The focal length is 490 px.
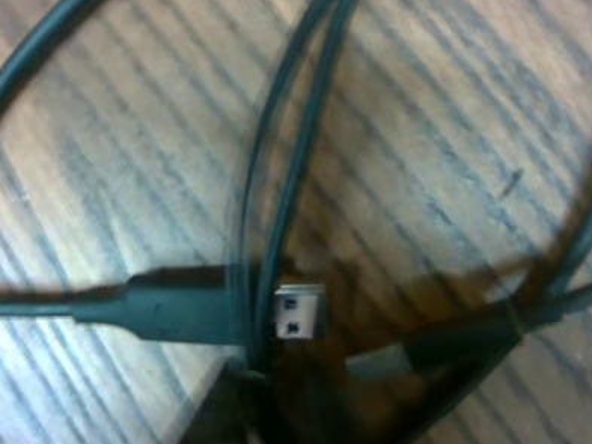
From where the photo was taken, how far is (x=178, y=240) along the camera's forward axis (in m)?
0.101

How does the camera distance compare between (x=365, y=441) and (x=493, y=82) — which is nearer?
(x=365, y=441)

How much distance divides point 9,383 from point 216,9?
0.295 feet

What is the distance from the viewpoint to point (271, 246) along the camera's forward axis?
0.097 metres

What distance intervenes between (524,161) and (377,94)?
0.032 m

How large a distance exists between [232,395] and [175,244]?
3.6 cm

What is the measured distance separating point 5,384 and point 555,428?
0.115 metres

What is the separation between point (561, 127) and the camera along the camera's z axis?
97mm

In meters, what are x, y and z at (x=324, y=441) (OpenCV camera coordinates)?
(0.004, 0.029, 0.066)

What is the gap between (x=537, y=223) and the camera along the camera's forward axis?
0.098m

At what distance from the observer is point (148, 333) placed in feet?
0.316

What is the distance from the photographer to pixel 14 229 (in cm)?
10.2

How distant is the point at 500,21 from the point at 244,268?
0.071m

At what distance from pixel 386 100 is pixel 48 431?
0.099 m

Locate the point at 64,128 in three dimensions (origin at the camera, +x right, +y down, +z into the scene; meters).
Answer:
(-0.048, -0.020, 0.100)

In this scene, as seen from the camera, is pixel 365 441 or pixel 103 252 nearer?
pixel 365 441

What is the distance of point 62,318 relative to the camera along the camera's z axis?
0.102 m

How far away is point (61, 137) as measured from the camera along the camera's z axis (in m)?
0.100

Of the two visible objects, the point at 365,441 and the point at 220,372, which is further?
the point at 220,372

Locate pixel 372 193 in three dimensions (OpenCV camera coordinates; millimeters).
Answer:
(15, -6, 99)

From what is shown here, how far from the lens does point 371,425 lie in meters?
0.101
